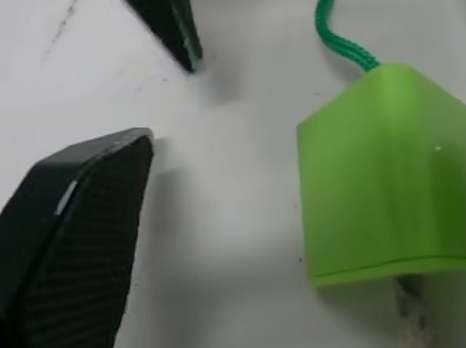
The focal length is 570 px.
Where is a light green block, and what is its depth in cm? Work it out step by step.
Location: (395, 192)
Opposite edges: (383, 66), (405, 272)
Apparent size = √((405 - 383)² + (272 - 66)²) = 207 px
Real size ≈ 2.8 cm
Depth = focal length · real size / apparent size = 570 · 2.8 / 207 = 7.7 cm
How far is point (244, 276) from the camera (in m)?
0.099
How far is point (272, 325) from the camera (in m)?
0.096
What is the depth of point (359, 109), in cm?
8.5
